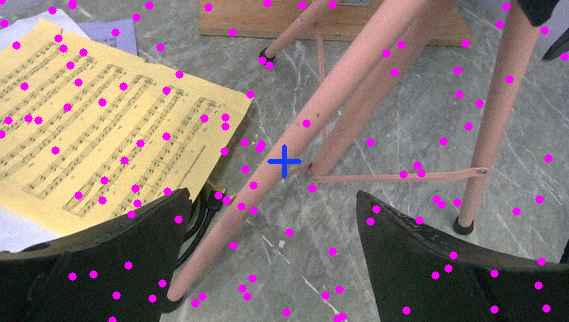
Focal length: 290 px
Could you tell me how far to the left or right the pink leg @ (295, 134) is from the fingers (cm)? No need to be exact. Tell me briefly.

1 cm to the right or so.

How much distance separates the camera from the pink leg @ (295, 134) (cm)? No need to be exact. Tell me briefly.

About 14 cm from the camera.

